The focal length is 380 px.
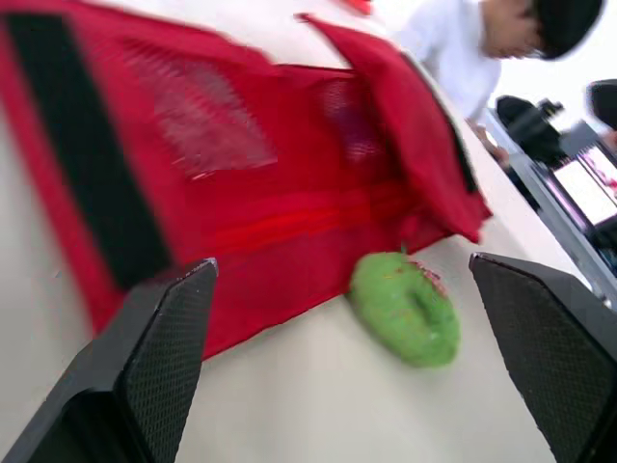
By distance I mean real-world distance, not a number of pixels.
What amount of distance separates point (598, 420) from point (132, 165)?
15.0cm

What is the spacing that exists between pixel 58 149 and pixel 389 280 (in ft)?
0.506

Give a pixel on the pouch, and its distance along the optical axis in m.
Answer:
[242,174], 0.186 m

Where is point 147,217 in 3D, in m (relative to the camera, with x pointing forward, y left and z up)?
(0.135, 0.058, 0.006)

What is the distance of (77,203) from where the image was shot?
0.403 ft

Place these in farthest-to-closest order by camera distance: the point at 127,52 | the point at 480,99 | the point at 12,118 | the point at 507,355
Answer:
the point at 480,99
the point at 127,52
the point at 12,118
the point at 507,355

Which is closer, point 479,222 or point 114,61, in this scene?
point 114,61

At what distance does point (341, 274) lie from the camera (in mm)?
202

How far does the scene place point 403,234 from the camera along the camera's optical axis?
253 millimetres

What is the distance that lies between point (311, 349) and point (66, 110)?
13.4 centimetres

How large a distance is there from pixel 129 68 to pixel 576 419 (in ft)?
0.635

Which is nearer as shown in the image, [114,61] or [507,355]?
[507,355]

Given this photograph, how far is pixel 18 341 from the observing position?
9.8cm

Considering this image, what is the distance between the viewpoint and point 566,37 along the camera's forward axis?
0.866 metres

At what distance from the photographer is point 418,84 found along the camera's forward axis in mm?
253

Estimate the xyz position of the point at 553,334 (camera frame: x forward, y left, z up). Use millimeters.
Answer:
(68, -44, -18)

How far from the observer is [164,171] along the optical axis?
150 millimetres

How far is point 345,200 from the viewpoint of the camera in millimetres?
233
